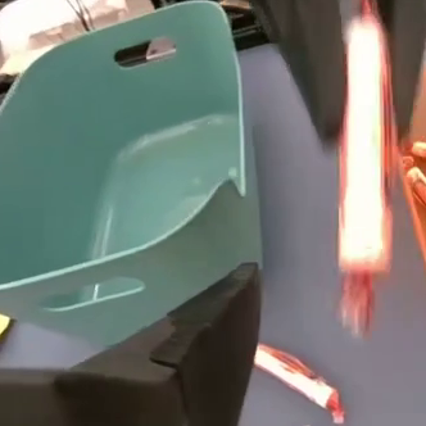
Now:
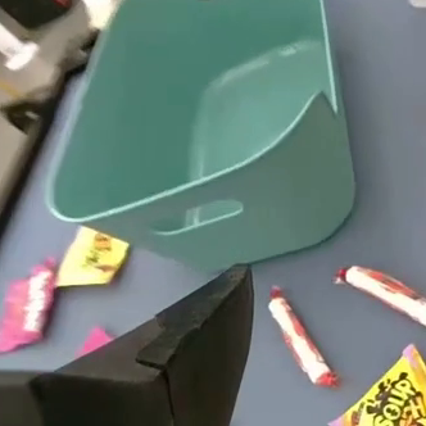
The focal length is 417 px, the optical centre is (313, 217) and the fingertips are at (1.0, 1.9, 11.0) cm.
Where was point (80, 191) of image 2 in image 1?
out of view
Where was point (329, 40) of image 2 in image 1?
[243, 119]
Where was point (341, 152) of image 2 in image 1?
[249, 230]
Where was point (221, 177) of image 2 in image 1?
[123, 258]
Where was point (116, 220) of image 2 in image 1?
out of view
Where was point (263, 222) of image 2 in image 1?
[164, 299]
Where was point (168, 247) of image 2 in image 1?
[58, 322]
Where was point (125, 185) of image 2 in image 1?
[13, 260]
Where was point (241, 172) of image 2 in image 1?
[145, 253]
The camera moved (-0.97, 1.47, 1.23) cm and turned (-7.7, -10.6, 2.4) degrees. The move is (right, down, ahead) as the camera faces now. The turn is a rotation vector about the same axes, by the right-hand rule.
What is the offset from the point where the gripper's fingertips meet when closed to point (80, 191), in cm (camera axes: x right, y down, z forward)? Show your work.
Same point in image 1: out of view, so can't triangulate
Depth ≈ 27.9 cm
Right of the camera ≈ -15.8 cm
Down from the camera ≈ -1.7 cm
From the fingertips = (right, down, depth) - fingertips = (-15.8, -1.7, 27.9) - (1.0, 1.9, 11.0) = (-16.8, -3.6, 16.9) cm
Between the fingers? no
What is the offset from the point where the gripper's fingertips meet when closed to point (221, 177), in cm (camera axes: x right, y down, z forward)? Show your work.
Same point in image 1: (123, 258)
Lens distortion: small
With the camera's turn undone = (123, 258) rotated by (7.7, 10.6, -2.4) degrees = (211, 207)
Parallax in y = 207 - 177 = 30 px
Pixels from centre = 207 - 217 = -10 px
Depth = (focal length × move down - pixels from centre × move ahead) / parallax = (417 × 1.47 - (-10) × 1.23) / 30 = (612.99 - (-12.3)) / 30 = 625.29 / 30 = 20.8 cm
Right of the camera = (x - centre x) × depth / focal length = (221 - 313) × 20.8 / 417 = -4.6 cm
Down from the camera = (y - centre y) × depth / focal length = (177 - 217) × 20.8 / 417 = -2.0 cm
From the fingertips = (right, down, depth) - fingertips = (-4.6, -2.0, 20.8) - (1.0, 1.9, 11.0) = (-5.6, -3.9, 9.8) cm
Between the fingers? no
